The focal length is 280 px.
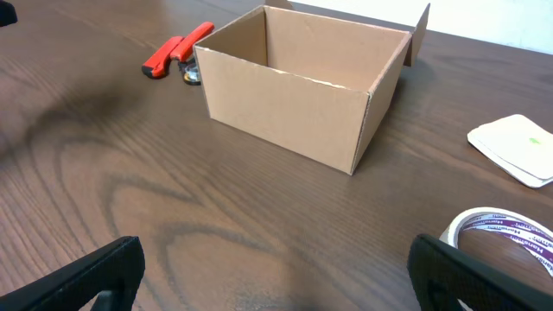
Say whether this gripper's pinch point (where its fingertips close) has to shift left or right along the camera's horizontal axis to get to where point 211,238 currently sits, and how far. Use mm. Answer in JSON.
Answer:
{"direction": "left", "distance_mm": 55}

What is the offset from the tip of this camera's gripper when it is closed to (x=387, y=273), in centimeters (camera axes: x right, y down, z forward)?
(9.0, 6.0, 12.6)

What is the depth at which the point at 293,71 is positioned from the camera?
0.41 metres

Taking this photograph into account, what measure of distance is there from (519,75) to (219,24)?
0.53 meters

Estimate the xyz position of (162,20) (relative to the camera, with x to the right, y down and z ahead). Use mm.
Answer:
(-246, -295, 612)

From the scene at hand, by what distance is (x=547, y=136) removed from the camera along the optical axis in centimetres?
30.0

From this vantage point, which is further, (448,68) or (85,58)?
(85,58)

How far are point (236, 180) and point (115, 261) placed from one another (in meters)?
0.21

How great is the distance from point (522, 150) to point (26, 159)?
1.803 ft

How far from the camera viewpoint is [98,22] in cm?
62.2

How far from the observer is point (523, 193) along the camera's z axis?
0.879ft

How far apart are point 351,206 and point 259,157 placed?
0.363ft

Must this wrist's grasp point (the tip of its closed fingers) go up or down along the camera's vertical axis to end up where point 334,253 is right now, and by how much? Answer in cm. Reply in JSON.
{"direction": "down", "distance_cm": 4.8}

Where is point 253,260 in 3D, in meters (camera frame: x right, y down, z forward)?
(-0.017, 0.088, 0.232)

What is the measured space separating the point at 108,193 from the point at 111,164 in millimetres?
43

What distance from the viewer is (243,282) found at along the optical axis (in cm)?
22.0

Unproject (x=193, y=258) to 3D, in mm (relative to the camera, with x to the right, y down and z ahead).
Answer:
(-68, 88, 235)

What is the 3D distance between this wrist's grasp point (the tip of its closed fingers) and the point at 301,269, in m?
0.14

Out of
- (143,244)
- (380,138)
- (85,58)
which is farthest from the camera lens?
(85,58)

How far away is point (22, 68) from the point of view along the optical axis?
481 millimetres

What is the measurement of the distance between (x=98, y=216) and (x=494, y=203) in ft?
1.24

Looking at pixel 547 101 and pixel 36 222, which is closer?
pixel 36 222

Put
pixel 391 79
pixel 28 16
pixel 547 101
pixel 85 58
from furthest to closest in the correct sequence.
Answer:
1. pixel 28 16
2. pixel 85 58
3. pixel 547 101
4. pixel 391 79

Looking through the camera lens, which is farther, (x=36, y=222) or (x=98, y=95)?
(x=98, y=95)

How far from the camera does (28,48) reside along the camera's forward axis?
537mm

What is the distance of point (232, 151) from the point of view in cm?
32.1

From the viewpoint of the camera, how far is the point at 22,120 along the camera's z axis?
378 millimetres
